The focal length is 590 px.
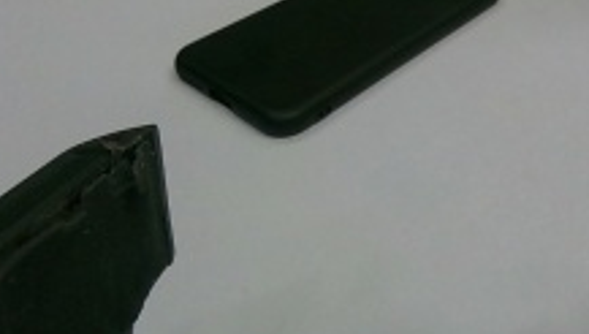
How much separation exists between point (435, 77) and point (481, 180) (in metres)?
0.07

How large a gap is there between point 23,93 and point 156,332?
14.4 centimetres

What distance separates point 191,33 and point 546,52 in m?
0.17

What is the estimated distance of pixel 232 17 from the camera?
31.1 cm

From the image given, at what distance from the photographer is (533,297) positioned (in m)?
0.17

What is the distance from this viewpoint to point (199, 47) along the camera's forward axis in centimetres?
27.4

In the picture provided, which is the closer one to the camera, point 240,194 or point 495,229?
point 495,229

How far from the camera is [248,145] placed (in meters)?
0.24

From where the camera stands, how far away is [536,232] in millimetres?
191

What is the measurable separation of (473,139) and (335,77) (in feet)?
0.21

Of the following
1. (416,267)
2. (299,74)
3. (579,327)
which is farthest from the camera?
(299,74)

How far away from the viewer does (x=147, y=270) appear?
0.09m

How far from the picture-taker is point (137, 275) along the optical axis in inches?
3.34

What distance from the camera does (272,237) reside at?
20.2cm

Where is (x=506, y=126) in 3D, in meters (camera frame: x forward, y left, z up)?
(0.230, -0.086, 0.016)

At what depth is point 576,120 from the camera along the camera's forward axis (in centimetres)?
22.9

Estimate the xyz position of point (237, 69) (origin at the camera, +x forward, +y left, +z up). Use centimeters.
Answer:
(26.0, 2.3, 4.2)

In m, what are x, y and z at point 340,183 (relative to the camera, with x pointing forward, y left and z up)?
(0.216, -0.017, -0.006)

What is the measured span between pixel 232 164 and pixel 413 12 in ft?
0.40

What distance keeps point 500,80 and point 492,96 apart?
0.01 meters

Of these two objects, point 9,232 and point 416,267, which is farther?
point 416,267

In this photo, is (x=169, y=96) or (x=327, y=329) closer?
(x=327, y=329)

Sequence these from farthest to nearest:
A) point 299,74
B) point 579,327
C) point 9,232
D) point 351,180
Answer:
point 299,74, point 351,180, point 579,327, point 9,232
